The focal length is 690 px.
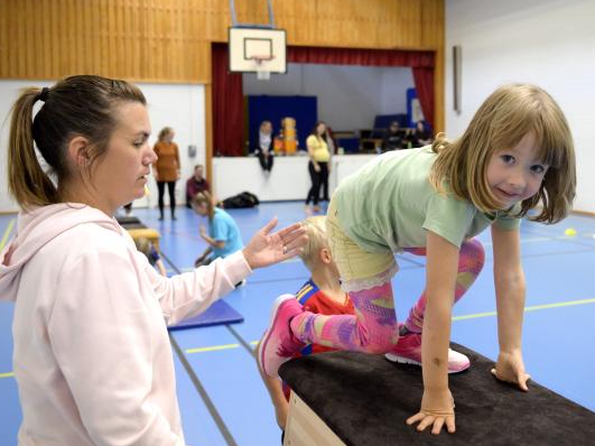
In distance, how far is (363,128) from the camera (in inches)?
797

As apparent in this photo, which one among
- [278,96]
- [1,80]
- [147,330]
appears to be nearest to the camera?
[147,330]

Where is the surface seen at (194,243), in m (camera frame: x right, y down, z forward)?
(-1.24, 0.25, 8.46)

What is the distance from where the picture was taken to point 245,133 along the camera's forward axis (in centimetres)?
1838

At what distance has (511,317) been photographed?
6.88ft

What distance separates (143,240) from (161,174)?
21.0 ft

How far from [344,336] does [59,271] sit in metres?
1.25

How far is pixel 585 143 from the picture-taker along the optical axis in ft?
36.5

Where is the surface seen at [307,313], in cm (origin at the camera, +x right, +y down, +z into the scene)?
(4, 32, 246)

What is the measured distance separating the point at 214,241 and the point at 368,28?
9.65 m

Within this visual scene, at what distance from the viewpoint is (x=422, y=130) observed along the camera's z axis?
49.8 ft

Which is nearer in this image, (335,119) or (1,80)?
(1,80)

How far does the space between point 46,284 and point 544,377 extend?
119 inches

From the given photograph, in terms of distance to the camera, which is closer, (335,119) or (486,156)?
(486,156)

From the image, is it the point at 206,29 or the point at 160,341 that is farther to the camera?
the point at 206,29

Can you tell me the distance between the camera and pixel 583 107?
36.1 feet

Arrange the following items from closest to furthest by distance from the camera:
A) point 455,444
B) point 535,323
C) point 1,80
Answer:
point 455,444
point 535,323
point 1,80

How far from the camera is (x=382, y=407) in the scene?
6.30 feet

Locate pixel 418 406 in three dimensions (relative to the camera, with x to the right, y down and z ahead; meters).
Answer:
(0.34, 0.52, 1.93)

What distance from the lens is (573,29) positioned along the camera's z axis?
11.1m

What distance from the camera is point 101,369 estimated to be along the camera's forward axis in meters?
1.20

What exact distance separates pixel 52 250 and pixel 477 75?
44.2 feet

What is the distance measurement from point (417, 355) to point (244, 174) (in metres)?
11.8
